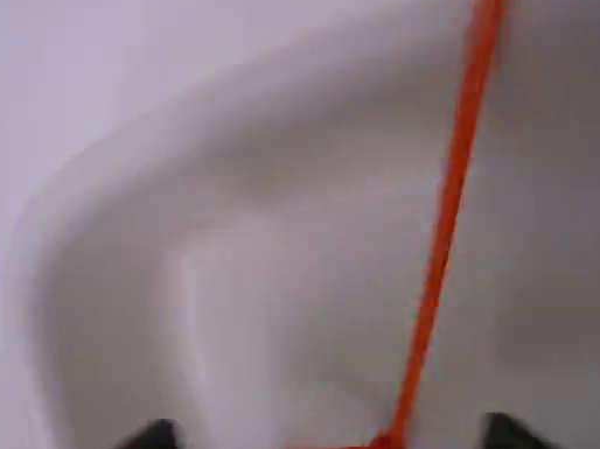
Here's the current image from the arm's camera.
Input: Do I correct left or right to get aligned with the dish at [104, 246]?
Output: Relative to the gripper, the dish at [104, 246] is on the left.
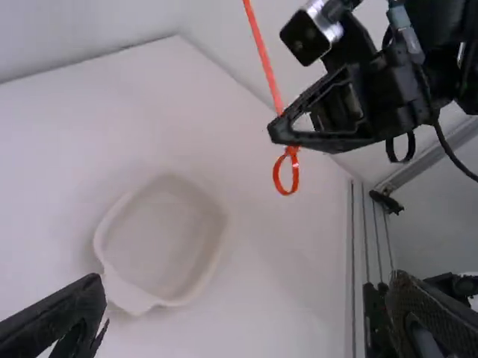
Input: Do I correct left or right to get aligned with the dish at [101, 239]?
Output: Relative to the gripper, the dish at [101, 239] is on the left.
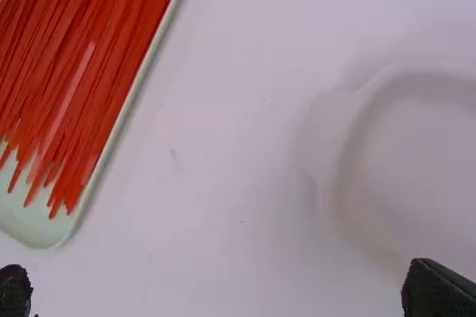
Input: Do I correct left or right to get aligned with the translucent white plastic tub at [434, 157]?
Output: Relative to the gripper, the translucent white plastic tub at [434, 157] is on the right.
